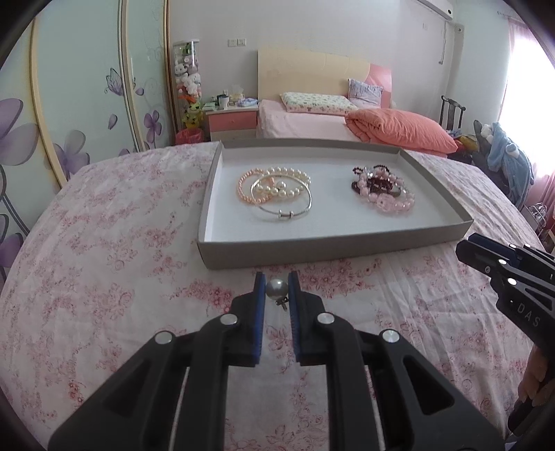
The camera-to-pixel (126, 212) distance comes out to 227 millimetres.
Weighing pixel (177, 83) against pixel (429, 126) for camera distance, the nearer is pixel (429, 126).
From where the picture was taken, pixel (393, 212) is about 241 millimetres away.
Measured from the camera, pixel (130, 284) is 156 millimetres away.
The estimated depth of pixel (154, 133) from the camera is 1433 millimetres.
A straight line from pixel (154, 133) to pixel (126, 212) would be 1634 millimetres long.
